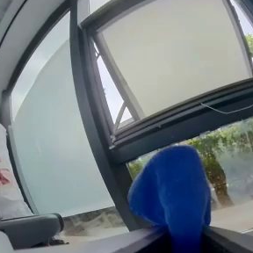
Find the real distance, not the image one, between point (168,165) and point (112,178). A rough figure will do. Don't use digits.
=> Five hundred fifty millimetres.
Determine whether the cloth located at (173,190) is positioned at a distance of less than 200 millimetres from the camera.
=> Yes.
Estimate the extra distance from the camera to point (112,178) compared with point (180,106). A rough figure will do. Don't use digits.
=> One hundred twenty-nine millimetres.
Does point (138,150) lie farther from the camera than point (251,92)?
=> Yes.
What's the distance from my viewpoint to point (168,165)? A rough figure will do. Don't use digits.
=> Ninety-three millimetres.
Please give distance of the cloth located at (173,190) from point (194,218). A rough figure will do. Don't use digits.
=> Twenty-five millimetres.
